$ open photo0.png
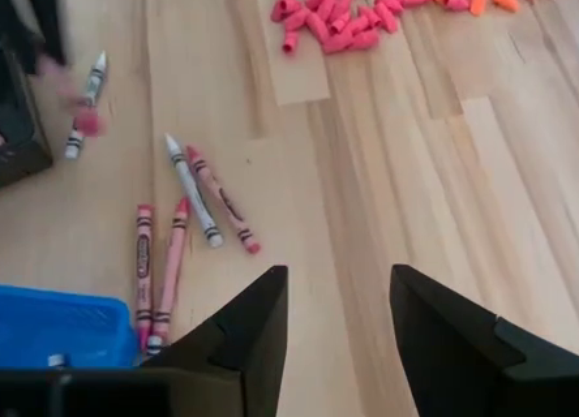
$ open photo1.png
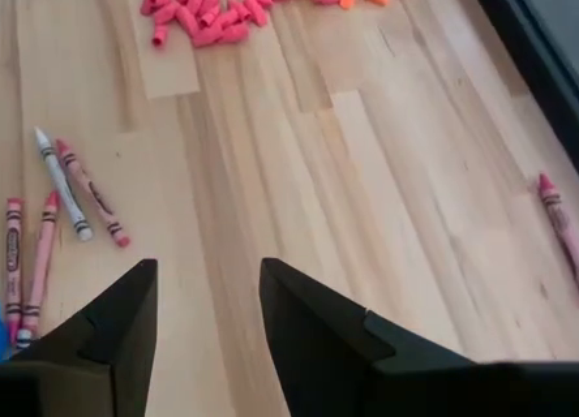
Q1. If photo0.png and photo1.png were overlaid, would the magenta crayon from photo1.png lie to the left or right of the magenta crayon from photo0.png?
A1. left

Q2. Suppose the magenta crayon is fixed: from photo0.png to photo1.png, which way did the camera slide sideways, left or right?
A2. right

